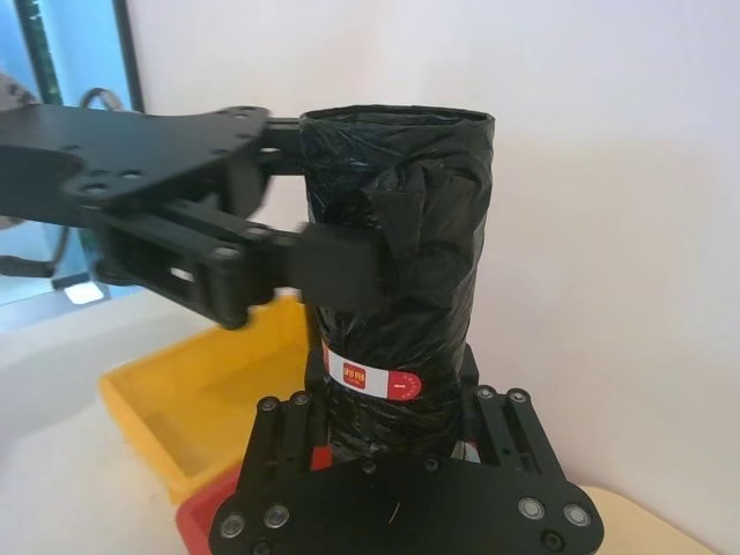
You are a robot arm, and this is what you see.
**camera to the spot at pixel [50, 354] distance pls
Use millimetres.**
560 mm

**camera to the spot at pixel [666, 290] distance pls
Use millimetres.**
274 mm

**camera to the spot at pixel [153, 88] distance pls
Use millimetres.**
805 mm

**camera to the spot at pixel [372, 183] distance pls
Use millimetres.**
107 mm

**camera to the spot at pixel [429, 137] distance pls
Use millimetres.**
101 mm

**camera to the spot at pixel [318, 69] distance pls
Use millimetres.**
458 mm

